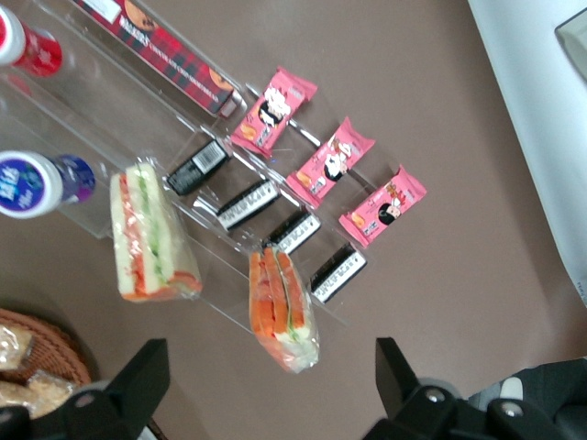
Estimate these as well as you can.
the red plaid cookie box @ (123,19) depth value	382 millimetres
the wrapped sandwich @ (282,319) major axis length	137 millimetres
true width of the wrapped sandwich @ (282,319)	56 millimetres
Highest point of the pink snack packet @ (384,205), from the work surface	69 millimetres
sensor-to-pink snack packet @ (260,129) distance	456 millimetres
